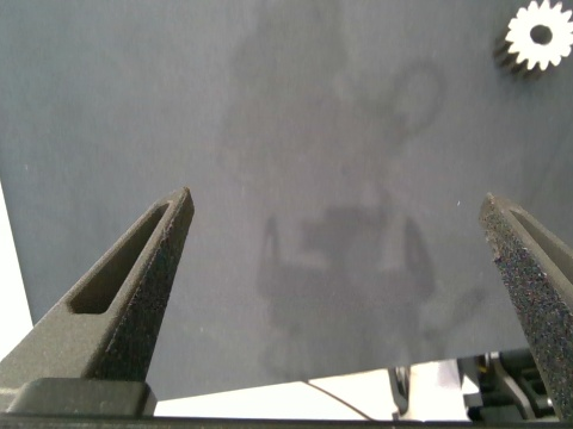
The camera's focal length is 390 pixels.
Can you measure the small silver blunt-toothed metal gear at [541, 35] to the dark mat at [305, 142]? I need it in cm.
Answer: 17.6 centimetres.
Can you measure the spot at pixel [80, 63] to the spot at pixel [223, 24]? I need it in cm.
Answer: 12.1 centimetres.
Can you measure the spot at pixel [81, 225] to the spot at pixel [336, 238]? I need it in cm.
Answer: 20.8 centimetres.
